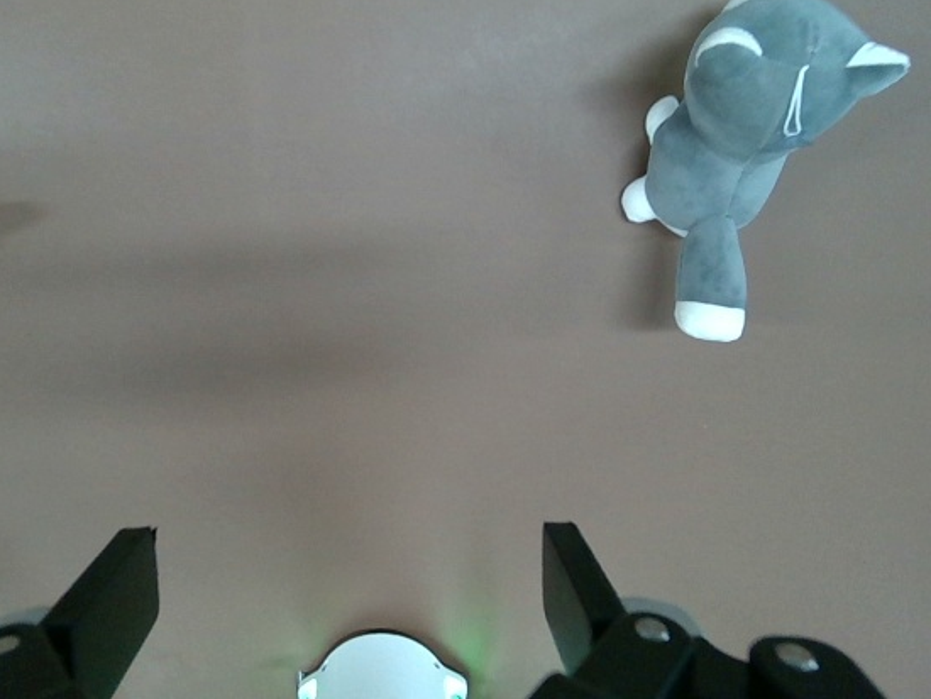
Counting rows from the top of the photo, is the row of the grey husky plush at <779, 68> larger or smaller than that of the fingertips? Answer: smaller
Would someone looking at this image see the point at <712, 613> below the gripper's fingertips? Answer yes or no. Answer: yes
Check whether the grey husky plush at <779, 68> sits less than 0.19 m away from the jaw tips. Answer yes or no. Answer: no
